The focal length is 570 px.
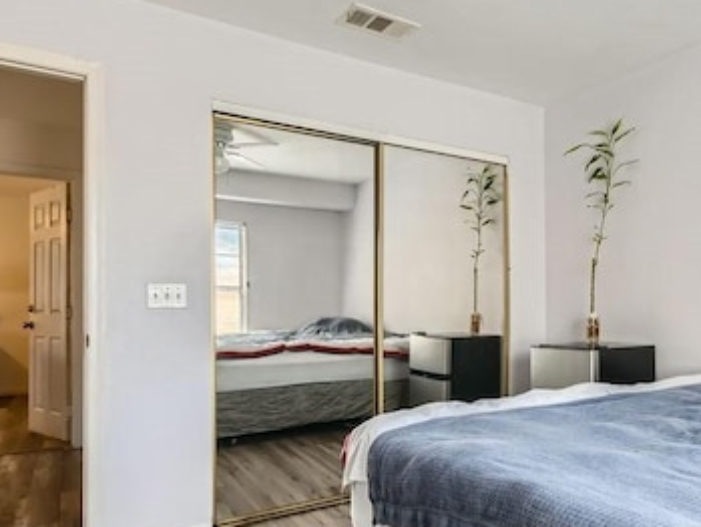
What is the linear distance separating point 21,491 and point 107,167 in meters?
2.10

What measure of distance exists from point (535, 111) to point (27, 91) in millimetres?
3304

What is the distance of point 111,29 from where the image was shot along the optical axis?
2841mm

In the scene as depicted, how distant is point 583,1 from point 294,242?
192cm

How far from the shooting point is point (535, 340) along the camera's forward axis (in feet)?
12.2

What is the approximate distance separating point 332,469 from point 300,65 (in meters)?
2.22

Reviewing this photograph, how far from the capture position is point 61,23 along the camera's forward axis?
2766mm

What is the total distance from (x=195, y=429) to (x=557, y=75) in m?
2.77

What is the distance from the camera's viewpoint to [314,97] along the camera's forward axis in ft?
10.5

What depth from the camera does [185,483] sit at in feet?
9.16

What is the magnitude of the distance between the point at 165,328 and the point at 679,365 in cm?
259

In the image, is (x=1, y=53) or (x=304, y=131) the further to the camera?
(x=304, y=131)

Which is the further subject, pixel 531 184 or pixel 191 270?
pixel 531 184

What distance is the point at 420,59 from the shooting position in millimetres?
3224

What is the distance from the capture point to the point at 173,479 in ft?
9.11

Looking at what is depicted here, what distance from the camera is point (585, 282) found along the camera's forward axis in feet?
11.2

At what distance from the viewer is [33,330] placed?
539 cm

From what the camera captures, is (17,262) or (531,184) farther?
(17,262)

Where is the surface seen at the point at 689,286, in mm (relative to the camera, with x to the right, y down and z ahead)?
(1793, 117, 2703)

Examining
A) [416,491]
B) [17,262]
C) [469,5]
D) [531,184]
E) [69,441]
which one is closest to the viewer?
[416,491]

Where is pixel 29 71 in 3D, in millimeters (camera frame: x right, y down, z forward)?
(-1287, -782, 2763)

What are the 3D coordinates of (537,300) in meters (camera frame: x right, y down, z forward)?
(1.31, 0.26, 3.75)

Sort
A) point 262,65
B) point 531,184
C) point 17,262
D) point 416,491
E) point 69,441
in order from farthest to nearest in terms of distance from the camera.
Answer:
point 17,262 > point 69,441 > point 531,184 > point 262,65 > point 416,491
